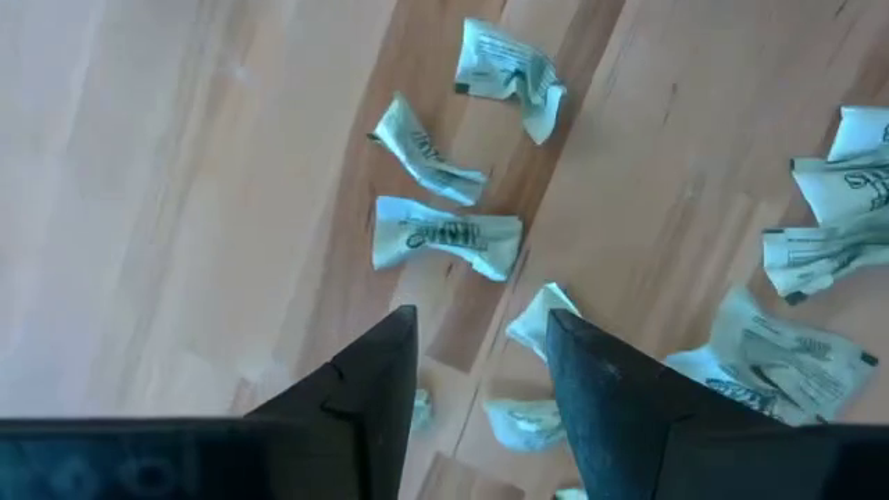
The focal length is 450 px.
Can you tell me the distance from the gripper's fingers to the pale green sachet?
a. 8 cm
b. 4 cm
a.
